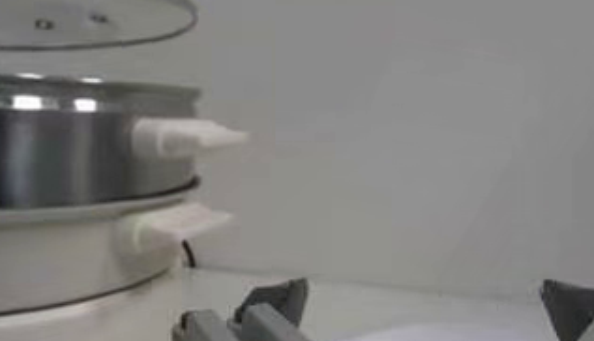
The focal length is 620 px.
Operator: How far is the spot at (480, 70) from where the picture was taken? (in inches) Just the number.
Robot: 27
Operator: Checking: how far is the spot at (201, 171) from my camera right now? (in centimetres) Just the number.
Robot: 79
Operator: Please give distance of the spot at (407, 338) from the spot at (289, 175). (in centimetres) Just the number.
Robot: 26
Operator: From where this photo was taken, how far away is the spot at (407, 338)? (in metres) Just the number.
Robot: 0.58
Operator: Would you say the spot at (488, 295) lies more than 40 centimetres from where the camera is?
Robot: yes
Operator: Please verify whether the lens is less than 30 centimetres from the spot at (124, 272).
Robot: no
